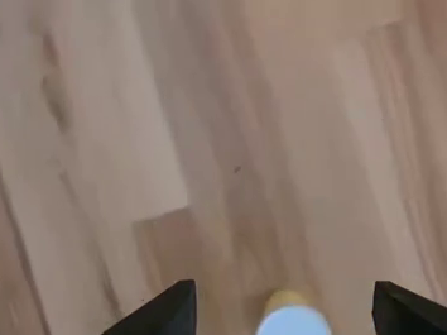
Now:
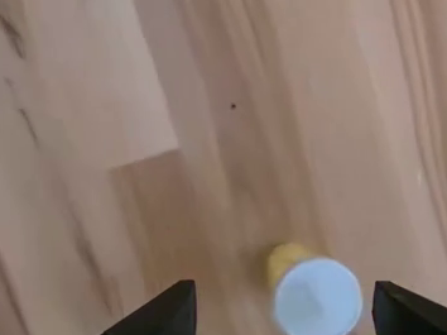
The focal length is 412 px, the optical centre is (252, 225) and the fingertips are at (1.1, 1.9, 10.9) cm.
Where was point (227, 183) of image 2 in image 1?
[231, 238]
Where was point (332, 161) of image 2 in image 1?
[324, 218]
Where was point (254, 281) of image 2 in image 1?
[250, 326]
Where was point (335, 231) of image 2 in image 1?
[325, 282]
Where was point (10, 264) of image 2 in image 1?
[47, 303]
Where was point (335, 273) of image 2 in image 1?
[308, 318]
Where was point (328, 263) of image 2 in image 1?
[305, 309]
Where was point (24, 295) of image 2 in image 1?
[56, 330]
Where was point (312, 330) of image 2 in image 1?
out of view
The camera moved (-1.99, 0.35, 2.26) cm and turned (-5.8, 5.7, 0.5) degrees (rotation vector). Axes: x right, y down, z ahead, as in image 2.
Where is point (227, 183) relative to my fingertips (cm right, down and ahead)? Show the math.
Same point in image 1: (231, 238)
Lens distortion: small
Without the rotation = (231, 238) rotated by (5.8, -5.7, -0.5) degrees = (189, 196)
Disparity in x = 189 - 227 = -38 px
Pixels from centre = 189 - 252 = -63 px
Depth = (focal length · move right - pixels from centre · move ahead) / disparity = (412 · (-1.99) - (-63) · 2.26) / (-38) = (-819.88 - (-142.38)) / (-38) = -677.5 / (-38) = 17.8 cm
Right of the camera = (x - centre x) · depth / focal length = (227 - 252) · 17.8 / 412 = -1.1 cm
Down from the camera = (y - centre y) · depth / focal length = (183 - 225) · 17.8 / 412 = -1.8 cm
From the fingertips = (right, down, depth) - fingertips = (-1.1, -1.8, 17.8) - (1.1, 1.9, 10.9) = (-2.2, -3.7, 6.9) cm
Between the fingers? no
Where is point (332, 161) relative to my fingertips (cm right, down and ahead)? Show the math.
Same point in image 1: (324, 218)
Lens distortion: small
Without the rotation = (324, 218) rotated by (5.8, -5.7, -0.5) degrees = (282, 176)
Disparity in x = 282 - 332 = -50 px
Pixels from centre = 282 - 252 = 30 px
Depth = (focal length · move right - pixels from centre · move ahead) / disparity = (412 · (-1.99) - 30 · 2.26) / (-50) = (-819.88 - 67.8) / (-50) = -887.68 / (-50) = 17.8 cm
Right of the camera = (x - centre x) · depth / focal length = (332 - 252) · 17.8 / 412 = 3.5 cm
Down from the camera = (y - centre y) · depth / focal length = (161 - 225) · 17.8 / 412 = -2.8 cm
From the fingertips = (right, down, depth) - fingertips = (3.5, -2.8, 17.8) - (1.1, 1.9, 10.9) = (2.4, -4.7, 6.9) cm
Between the fingers? no
